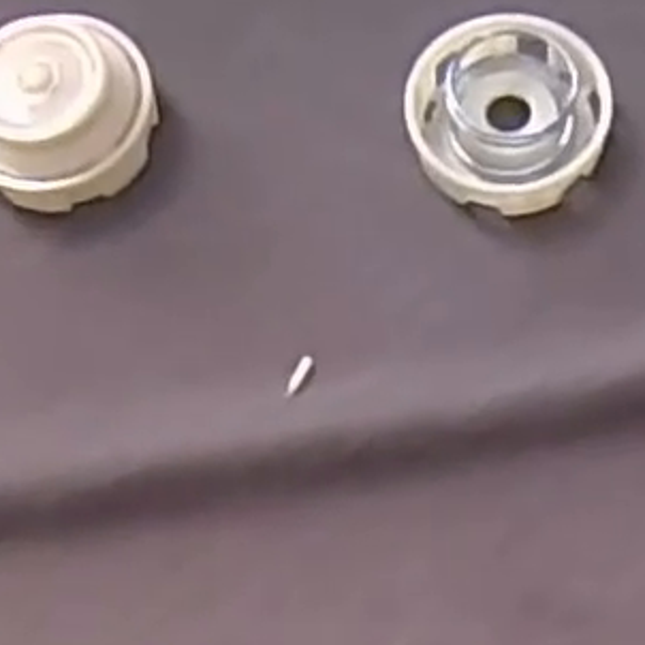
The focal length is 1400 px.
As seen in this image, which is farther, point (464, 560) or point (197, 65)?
point (197, 65)

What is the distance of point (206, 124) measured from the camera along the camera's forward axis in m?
0.468

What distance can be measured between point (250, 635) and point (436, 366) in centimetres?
9.3

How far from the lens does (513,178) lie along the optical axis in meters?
0.429

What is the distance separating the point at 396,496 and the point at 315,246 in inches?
3.48

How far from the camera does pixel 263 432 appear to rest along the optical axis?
1.365 ft

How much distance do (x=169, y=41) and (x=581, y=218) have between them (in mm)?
154

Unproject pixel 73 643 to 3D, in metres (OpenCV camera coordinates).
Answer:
(-0.069, 0.090, 0.405)

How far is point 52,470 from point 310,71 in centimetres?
15.7

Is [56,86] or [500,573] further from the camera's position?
[56,86]

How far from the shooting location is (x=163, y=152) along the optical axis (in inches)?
18.38

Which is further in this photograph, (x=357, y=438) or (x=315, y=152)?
(x=315, y=152)

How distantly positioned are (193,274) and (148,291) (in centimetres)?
1.5

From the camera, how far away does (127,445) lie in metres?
0.422

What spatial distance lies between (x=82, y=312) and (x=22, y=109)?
65 millimetres

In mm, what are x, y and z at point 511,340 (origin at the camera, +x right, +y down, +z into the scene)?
(56, 5, 414)

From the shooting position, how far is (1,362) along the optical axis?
0.443m

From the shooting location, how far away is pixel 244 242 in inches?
17.66

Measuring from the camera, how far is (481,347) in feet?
1.362

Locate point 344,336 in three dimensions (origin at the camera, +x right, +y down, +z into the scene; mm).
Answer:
(7, 4, 428)

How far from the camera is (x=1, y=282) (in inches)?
17.88
